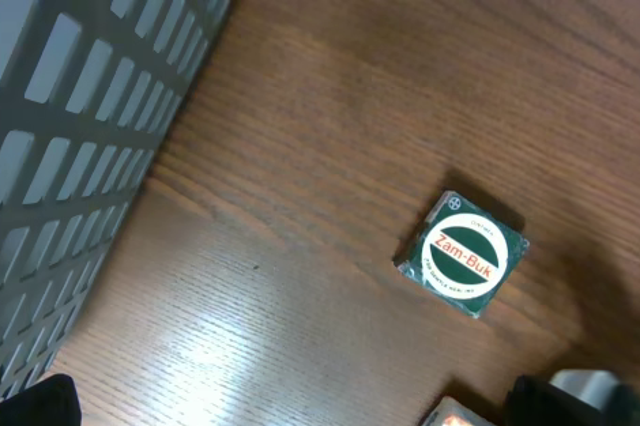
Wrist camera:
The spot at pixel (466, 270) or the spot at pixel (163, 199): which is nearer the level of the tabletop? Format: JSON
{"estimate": "spot at pixel (163, 199)"}
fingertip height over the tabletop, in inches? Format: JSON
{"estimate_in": 9}
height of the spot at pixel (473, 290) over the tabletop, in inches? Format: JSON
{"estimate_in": 1}
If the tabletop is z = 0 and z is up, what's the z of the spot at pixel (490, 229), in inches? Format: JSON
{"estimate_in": 1}
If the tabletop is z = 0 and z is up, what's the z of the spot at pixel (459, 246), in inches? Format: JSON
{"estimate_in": 1}
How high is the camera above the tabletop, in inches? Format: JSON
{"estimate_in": 13}
